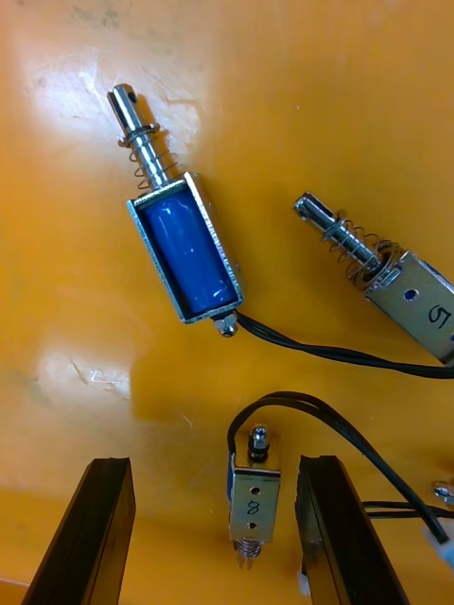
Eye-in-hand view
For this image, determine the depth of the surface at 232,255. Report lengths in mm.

Approximately 87 mm.

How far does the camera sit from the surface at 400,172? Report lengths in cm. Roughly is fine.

Somewhere near 9 cm.

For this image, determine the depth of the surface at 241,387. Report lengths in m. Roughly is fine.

Estimated at 0.11 m.

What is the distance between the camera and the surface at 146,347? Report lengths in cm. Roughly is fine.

Roughly 11 cm from the viewpoint.

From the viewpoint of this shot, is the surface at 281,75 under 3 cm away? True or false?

false

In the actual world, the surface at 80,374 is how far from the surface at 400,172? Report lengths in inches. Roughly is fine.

roughly 4 in

